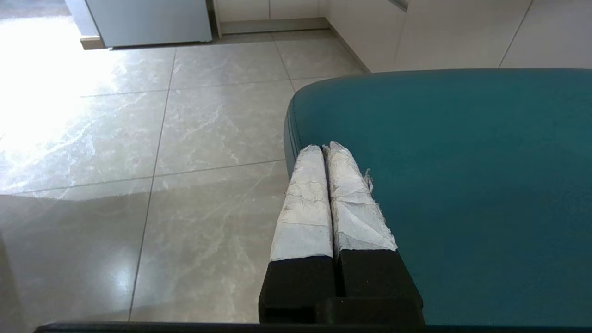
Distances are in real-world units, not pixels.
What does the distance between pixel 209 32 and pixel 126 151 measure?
0.997m

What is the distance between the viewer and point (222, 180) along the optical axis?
103.1cm

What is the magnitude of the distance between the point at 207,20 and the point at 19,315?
1.593m

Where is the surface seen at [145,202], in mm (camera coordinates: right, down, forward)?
(-483, 103, 952)

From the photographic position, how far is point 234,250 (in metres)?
0.843

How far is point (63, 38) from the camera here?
181.7 cm

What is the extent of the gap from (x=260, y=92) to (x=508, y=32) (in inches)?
39.63

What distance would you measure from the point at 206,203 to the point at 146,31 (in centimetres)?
129.6

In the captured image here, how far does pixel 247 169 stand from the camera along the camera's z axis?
107.5 cm

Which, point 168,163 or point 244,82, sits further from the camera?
point 244,82

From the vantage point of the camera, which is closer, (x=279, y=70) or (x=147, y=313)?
(x=147, y=313)

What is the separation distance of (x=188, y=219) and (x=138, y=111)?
0.667 m

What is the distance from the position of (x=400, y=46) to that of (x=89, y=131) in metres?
1.265

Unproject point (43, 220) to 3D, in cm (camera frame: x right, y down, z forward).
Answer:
(-76.2, 15.1, 89.0)

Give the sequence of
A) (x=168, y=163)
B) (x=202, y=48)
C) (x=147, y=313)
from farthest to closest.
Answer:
1. (x=202, y=48)
2. (x=168, y=163)
3. (x=147, y=313)

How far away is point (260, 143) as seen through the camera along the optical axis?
117.8cm

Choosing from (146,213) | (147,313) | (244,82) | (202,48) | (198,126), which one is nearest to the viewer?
(147,313)

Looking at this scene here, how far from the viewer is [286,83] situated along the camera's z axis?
59.46 inches

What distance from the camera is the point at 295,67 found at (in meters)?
1.633

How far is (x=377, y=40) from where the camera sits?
1297 mm

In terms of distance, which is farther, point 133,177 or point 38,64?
point 38,64

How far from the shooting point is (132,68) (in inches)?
62.06

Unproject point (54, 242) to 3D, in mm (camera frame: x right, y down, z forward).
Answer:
(-689, 203, 842)
